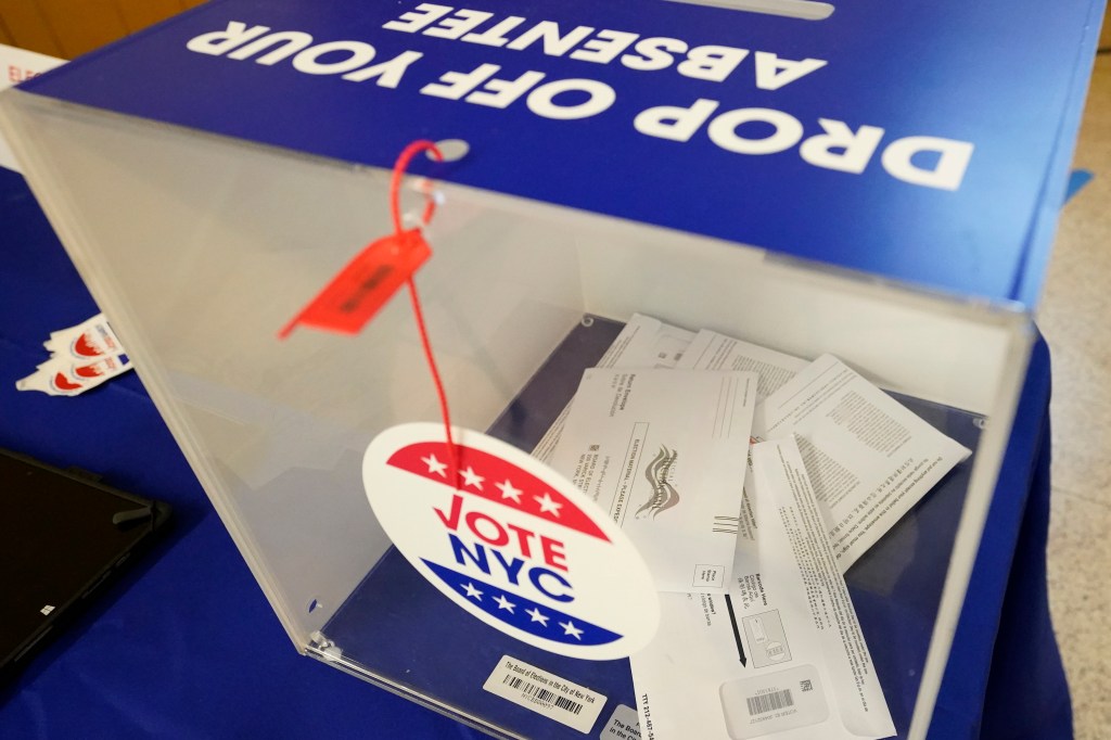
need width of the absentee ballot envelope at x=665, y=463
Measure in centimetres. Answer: It's about 10.7 centimetres across.
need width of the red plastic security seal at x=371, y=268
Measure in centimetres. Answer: It's about 2.3 centimetres across.
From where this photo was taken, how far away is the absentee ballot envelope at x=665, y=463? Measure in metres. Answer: About 0.717 metres from the camera.
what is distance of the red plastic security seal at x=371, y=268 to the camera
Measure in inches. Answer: Estimated at 20.6 inches.
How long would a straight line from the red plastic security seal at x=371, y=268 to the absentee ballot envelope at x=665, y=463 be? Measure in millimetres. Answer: ~264 millimetres
